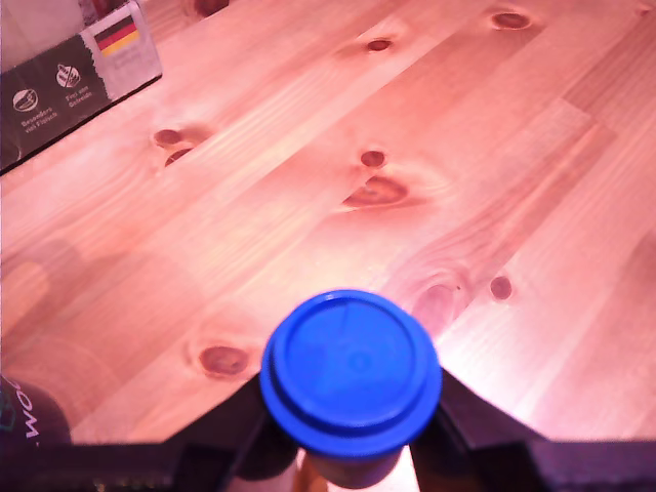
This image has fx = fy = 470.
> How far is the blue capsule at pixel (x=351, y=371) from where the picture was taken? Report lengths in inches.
Looks like 3.2 inches.
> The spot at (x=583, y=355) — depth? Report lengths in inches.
Close to 9.2 inches.
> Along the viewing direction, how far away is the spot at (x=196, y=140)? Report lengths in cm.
About 29.6 centimeters.
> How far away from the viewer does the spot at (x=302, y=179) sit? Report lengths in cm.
About 28.3 centimeters.
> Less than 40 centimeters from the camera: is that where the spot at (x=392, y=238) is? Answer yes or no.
yes
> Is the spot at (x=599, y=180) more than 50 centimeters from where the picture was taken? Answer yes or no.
no
